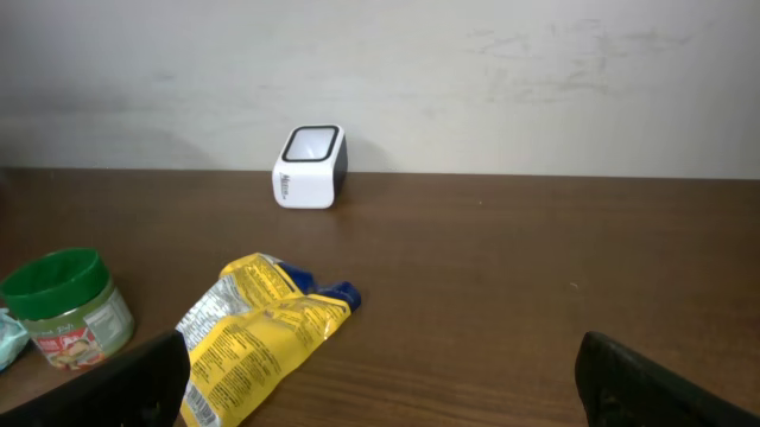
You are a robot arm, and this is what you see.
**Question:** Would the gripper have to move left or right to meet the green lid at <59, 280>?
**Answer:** Left.

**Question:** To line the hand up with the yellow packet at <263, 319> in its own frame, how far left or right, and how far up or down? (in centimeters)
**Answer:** Left by 9.6 centimeters and down by 14.4 centimeters.

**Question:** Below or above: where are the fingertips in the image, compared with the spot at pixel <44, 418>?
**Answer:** Above.

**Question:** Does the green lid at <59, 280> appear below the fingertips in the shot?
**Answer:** No.

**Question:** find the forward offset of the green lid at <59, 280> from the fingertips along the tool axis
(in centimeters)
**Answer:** 18.1 centimeters.

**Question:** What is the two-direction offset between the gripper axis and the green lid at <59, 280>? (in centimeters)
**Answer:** Left by 25.4 centimeters and down by 10.5 centimeters.

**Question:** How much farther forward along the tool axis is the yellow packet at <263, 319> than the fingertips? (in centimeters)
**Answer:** 18.2 centimeters.

